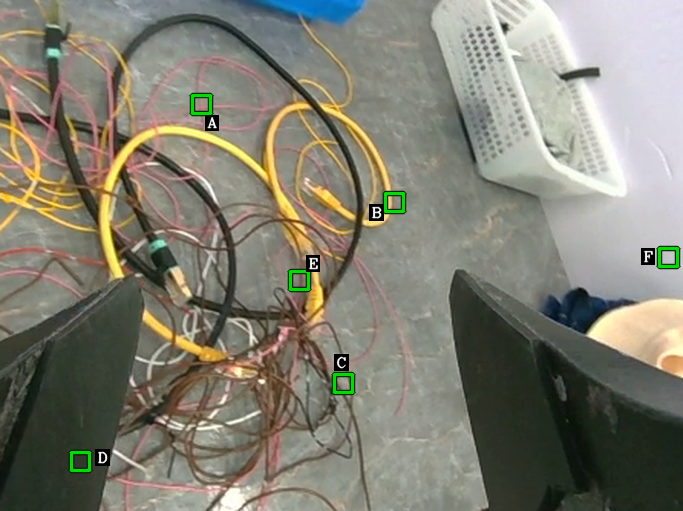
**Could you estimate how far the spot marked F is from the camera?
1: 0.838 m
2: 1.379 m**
1

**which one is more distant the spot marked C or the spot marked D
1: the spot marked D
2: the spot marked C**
2

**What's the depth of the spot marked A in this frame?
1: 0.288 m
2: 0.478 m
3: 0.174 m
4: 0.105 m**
2

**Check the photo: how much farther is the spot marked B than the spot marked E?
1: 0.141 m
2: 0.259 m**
1

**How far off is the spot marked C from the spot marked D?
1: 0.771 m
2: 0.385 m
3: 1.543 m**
2

